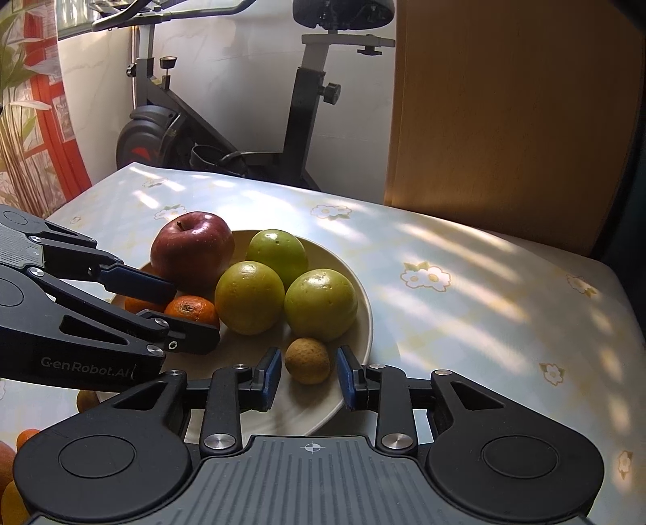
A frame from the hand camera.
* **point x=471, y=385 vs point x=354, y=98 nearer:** point x=471, y=385
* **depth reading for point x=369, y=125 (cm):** 86.6
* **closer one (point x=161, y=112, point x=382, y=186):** point x=161, y=112
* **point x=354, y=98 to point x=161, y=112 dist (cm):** 61.9
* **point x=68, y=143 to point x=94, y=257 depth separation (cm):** 45.1
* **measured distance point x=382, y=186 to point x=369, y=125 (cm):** 22.0
